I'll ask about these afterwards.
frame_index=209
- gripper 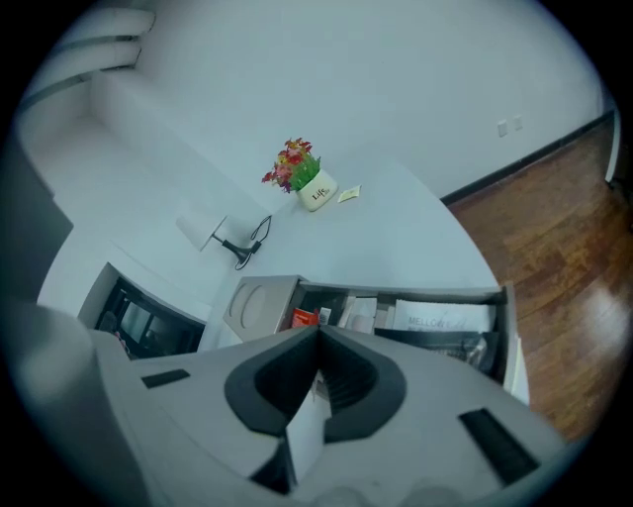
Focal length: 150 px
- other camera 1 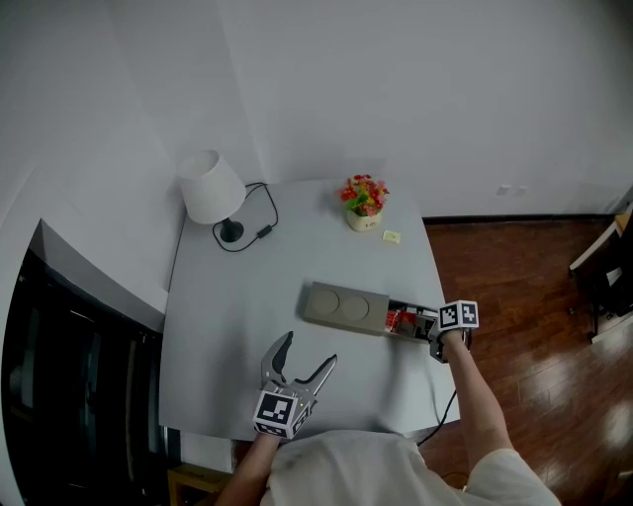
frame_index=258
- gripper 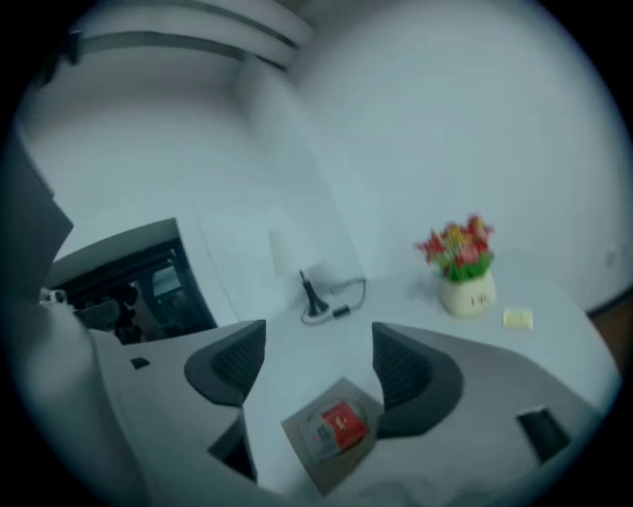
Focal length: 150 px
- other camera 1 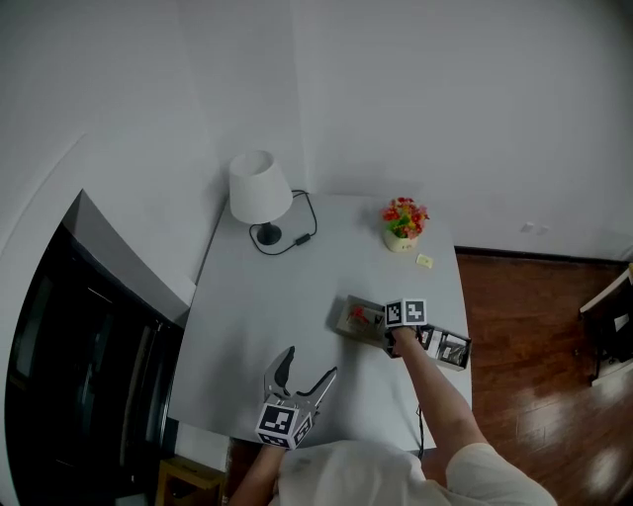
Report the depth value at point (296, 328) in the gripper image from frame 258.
53.5 cm
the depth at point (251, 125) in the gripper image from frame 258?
84.8 cm
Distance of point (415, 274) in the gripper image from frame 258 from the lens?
52.3 cm
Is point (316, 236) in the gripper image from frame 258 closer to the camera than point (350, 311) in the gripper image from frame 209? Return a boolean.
False
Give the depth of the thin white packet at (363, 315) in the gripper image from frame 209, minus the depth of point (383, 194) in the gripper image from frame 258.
-55.2 cm
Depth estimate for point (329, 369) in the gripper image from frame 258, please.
29.0 cm
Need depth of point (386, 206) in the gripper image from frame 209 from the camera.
24.8 cm
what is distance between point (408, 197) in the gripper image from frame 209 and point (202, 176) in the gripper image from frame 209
96.6 cm
